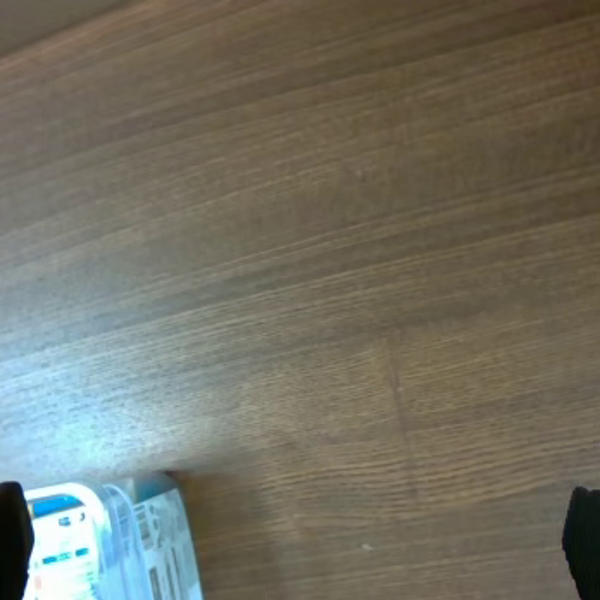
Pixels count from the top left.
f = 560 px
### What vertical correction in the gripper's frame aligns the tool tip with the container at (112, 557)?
Go 5.9 inches down.

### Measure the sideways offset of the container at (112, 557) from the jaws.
3.8 inches left, more or less.

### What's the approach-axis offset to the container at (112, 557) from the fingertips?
That'd be 4.8 inches.

